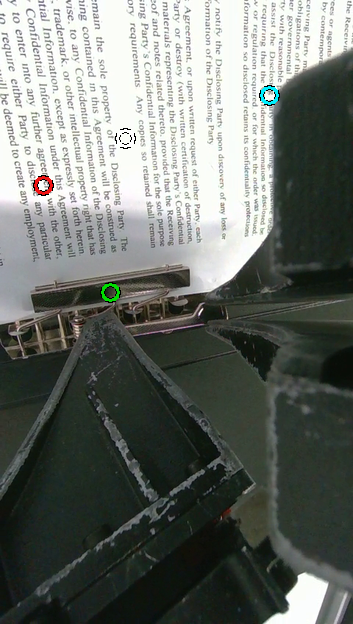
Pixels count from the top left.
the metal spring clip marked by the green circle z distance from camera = 13.7 cm
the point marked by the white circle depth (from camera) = 12.2 cm
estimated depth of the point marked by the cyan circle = 13.6 cm
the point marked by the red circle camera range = 11.7 cm
